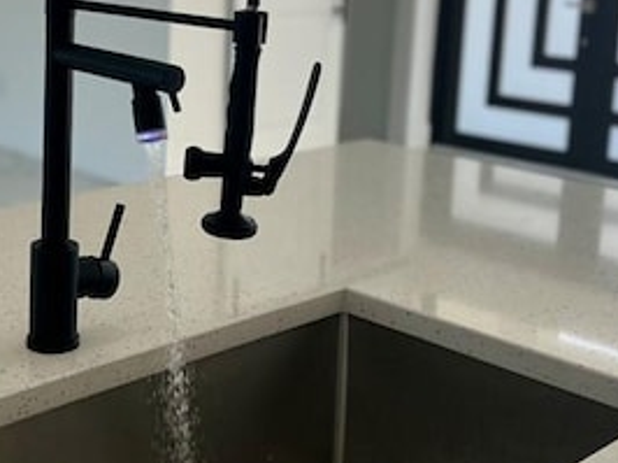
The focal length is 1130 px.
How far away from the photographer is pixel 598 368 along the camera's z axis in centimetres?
120

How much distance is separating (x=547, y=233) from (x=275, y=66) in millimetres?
3718

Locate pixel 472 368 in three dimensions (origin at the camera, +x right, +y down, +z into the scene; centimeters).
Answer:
(17, 15, 128)

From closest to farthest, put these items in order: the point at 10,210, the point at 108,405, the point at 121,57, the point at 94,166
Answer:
the point at 121,57
the point at 108,405
the point at 10,210
the point at 94,166

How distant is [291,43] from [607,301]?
13.4 ft

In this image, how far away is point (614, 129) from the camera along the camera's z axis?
5800 mm

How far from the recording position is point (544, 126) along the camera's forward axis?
606cm

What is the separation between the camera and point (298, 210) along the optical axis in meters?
1.68

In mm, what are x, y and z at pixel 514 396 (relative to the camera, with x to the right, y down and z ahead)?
(214, 172, 1249)

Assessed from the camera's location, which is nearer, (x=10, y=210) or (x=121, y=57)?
(x=121, y=57)

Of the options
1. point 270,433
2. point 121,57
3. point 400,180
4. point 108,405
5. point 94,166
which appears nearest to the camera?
point 121,57

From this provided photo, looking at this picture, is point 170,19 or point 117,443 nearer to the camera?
point 170,19

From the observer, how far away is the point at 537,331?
4.21 ft

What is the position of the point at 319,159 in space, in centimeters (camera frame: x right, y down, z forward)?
(2, -13, 202)

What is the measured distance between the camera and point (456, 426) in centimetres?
130

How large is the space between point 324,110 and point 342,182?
3.82 metres

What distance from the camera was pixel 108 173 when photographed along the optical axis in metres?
5.25

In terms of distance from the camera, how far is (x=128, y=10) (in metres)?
0.94

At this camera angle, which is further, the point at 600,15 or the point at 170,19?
the point at 600,15

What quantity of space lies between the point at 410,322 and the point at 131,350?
0.35 metres

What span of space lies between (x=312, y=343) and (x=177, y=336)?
217 millimetres

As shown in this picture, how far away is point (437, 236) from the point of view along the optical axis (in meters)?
1.60

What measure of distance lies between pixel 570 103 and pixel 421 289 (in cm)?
474
